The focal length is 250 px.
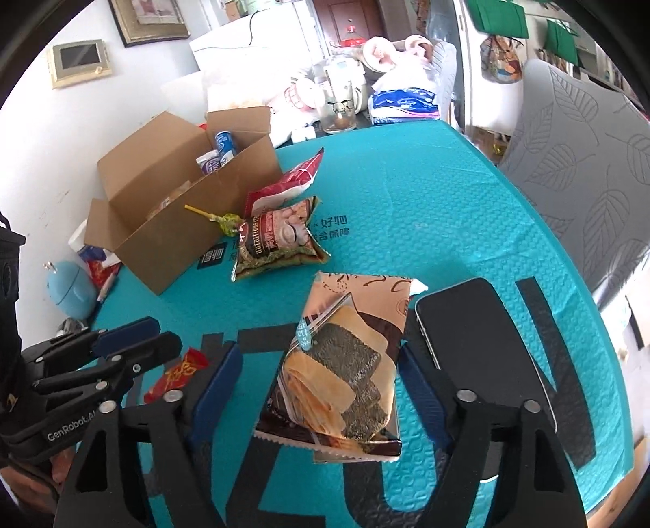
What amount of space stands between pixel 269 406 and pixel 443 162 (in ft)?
1.154

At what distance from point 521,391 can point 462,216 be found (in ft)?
0.596

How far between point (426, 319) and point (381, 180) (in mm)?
201

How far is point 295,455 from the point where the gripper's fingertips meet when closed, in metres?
0.085

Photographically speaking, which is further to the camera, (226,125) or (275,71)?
(275,71)

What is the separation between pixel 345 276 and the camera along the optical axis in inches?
5.42

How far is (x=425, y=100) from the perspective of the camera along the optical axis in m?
0.386

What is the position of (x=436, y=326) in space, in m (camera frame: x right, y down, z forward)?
(0.083, 0.035, 0.163)

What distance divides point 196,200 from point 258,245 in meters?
0.105

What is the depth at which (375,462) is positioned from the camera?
122mm

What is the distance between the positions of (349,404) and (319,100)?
0.509m

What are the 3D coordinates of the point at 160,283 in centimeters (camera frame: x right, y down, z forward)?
(-19.5, 0.8, 26.1)

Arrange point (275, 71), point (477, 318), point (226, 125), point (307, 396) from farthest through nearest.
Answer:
point (275, 71) → point (226, 125) → point (477, 318) → point (307, 396)

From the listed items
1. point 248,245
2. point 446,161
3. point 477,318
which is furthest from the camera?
point 446,161

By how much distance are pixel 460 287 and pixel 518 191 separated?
0.599 feet

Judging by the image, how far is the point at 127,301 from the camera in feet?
0.917

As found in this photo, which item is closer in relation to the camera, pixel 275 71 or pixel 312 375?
pixel 312 375

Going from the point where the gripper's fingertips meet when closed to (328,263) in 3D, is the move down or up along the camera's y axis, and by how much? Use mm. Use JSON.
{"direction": "up", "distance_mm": 49}

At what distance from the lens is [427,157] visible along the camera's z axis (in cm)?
30.6

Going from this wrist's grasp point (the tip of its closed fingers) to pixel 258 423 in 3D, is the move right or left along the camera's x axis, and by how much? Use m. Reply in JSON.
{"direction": "left", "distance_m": 0.031}

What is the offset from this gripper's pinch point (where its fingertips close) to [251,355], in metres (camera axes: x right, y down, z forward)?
(-0.057, 0.027, 0.061)

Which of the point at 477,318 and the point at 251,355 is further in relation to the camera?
the point at 251,355

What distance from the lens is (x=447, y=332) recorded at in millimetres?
158

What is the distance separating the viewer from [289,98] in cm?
45.6

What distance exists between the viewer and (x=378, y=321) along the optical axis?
117 mm

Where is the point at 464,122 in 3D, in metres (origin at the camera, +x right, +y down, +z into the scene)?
(1.143, -1.228, 1.449)

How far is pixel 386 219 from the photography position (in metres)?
0.250
